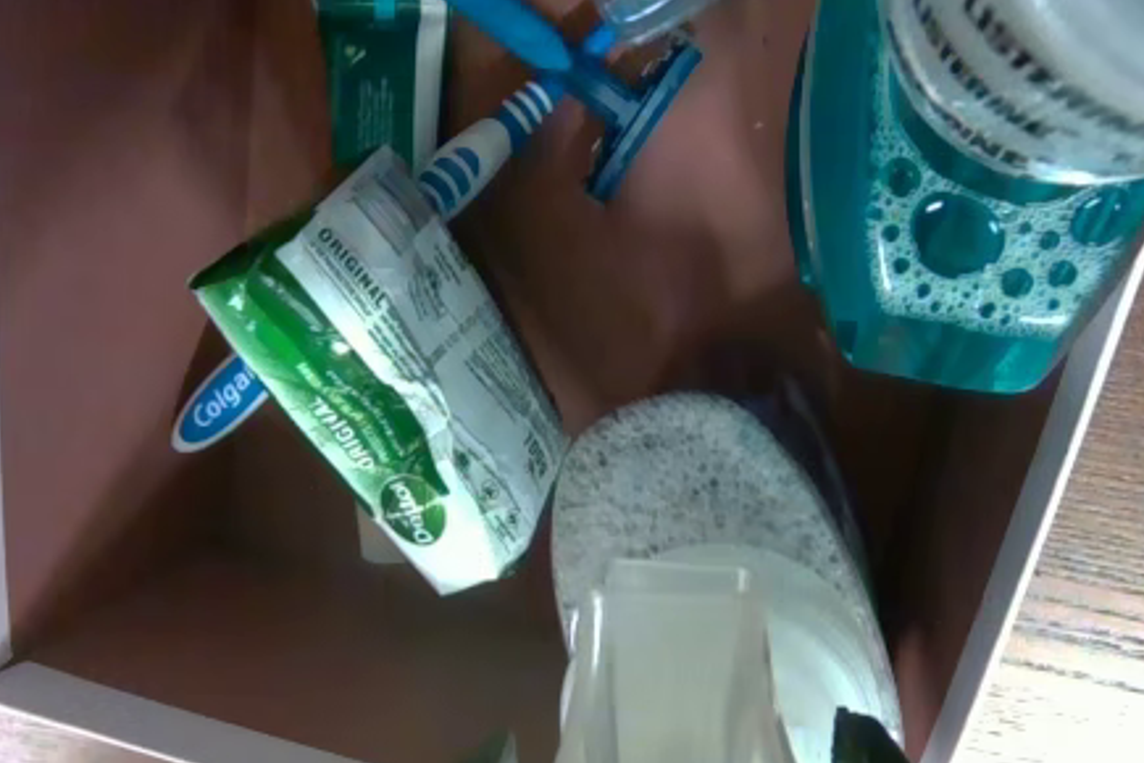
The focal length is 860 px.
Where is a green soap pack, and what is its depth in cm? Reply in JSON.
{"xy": [345, 301], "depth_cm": 16.0}
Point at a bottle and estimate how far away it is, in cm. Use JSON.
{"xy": [971, 214], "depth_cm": 8.1}
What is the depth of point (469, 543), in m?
0.19
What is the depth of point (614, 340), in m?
0.23
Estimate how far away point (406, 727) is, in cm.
19.4
